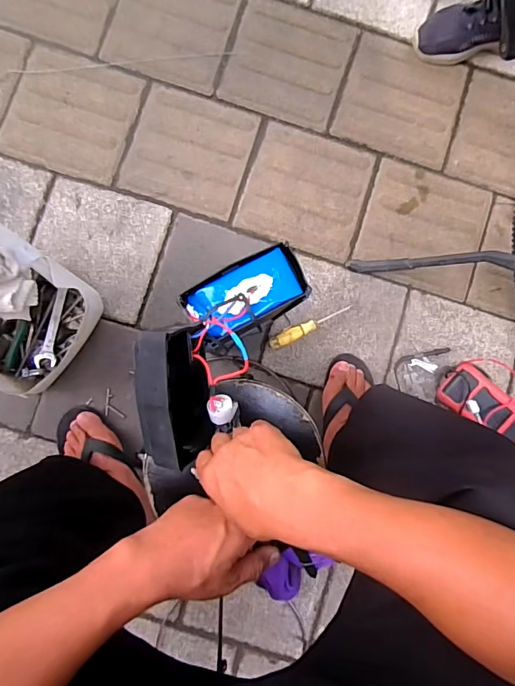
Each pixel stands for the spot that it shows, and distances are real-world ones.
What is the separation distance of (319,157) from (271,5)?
1.103ft

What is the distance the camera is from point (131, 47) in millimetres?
841

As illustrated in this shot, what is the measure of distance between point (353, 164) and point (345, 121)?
93 mm

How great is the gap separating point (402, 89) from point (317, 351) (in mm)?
573

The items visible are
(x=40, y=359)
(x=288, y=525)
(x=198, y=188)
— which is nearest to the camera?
(x=288, y=525)

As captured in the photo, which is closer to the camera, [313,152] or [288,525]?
[288,525]

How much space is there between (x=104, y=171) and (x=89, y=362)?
38.4 centimetres

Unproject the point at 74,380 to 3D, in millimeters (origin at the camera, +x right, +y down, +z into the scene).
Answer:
(-348, 67, 804)

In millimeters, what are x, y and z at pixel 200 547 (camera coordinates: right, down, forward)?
(-56, 193, 418)

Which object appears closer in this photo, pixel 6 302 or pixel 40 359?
pixel 6 302

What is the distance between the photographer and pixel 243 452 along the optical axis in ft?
1.35

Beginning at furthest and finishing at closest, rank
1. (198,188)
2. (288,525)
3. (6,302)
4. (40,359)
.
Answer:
(198,188) → (40,359) → (6,302) → (288,525)

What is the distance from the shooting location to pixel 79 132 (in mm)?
833

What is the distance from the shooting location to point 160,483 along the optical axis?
549mm

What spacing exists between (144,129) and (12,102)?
0.27m

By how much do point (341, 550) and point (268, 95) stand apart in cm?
85.2

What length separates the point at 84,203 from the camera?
2.711 ft

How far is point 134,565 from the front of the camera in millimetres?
388

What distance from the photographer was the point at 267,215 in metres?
0.86

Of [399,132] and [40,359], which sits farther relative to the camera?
[399,132]

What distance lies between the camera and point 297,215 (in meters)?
0.87

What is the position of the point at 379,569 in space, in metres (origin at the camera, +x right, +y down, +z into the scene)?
(0.092, 0.171, 0.340)

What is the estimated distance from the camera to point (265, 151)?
86.6 centimetres
